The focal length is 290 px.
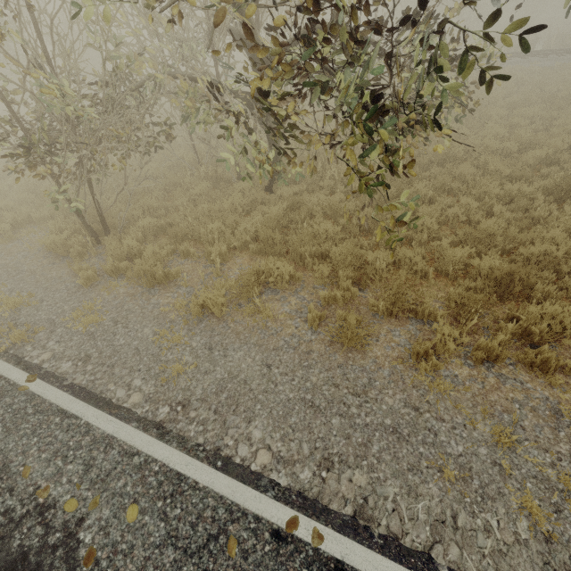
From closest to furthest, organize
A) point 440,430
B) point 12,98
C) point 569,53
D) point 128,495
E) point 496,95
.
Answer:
1. point 128,495
2. point 440,430
3. point 12,98
4. point 496,95
5. point 569,53

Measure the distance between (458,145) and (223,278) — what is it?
8.68m

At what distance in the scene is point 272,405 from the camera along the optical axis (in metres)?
3.74

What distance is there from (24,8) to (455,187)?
2751cm

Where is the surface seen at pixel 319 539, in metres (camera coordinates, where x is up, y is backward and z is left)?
(-2.31, -2.59, -0.31)

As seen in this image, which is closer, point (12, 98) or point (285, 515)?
point (285, 515)

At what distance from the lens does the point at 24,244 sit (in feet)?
25.0

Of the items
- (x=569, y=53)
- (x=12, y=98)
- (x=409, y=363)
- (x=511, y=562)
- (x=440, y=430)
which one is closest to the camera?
(x=511, y=562)

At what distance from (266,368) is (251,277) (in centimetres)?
159

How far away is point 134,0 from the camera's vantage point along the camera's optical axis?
6531 millimetres

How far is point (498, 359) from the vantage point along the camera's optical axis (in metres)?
3.81

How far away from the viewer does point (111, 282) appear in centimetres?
592

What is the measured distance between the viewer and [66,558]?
2.63 m

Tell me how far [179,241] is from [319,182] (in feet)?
14.4

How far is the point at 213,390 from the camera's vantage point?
397 centimetres

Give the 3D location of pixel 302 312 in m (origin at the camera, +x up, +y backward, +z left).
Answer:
(-0.47, -4.89, -0.30)

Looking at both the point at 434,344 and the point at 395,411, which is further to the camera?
the point at 434,344

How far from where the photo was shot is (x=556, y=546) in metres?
2.55

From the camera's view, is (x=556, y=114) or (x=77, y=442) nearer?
(x=77, y=442)

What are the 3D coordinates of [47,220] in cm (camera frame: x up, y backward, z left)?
(178, -787, 655)

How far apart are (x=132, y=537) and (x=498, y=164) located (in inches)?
396

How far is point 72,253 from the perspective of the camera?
6.59 meters

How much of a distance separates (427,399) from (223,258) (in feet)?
14.9
